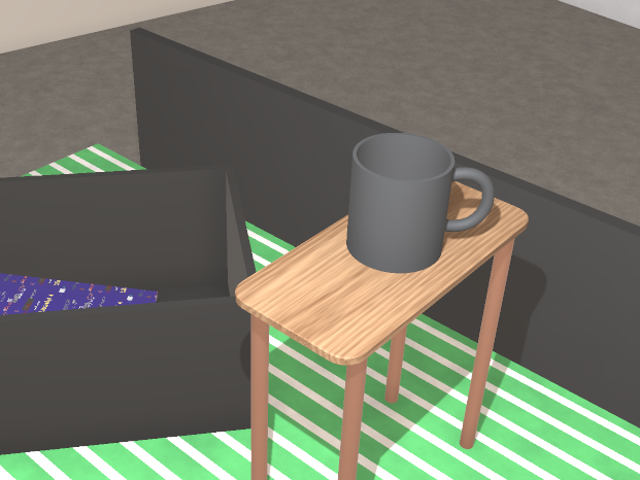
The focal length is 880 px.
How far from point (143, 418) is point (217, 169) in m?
0.30

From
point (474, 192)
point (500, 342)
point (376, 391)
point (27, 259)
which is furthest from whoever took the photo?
point (500, 342)

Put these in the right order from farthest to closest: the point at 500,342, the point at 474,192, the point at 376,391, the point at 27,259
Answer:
1. the point at 500,342
2. the point at 27,259
3. the point at 376,391
4. the point at 474,192

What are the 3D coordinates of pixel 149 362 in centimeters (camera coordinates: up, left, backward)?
(-11.8, 16.4, -84.7)

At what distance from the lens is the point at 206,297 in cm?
109.7

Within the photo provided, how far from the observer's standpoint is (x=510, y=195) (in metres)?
1.05

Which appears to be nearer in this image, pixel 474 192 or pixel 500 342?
pixel 474 192

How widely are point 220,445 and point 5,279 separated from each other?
0.32 m

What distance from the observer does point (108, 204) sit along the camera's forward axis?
1027 millimetres

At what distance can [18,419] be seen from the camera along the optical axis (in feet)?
2.81

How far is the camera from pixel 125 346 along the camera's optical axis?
0.83 metres

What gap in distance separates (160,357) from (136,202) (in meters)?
0.25

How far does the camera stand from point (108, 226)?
3.424ft

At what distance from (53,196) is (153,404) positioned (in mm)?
287

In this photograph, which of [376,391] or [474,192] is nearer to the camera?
[474,192]

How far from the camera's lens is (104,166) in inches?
53.47

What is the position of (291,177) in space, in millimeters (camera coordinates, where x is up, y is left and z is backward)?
(91, 42, -1287)

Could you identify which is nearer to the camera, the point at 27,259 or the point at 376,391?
the point at 376,391

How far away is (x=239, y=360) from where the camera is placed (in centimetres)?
86.7

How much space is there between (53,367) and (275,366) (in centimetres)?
26.8

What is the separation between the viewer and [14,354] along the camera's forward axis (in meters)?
0.81

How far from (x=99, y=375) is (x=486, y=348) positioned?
37.1 centimetres

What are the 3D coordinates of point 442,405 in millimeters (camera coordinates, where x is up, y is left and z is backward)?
(-180, -133, -965)
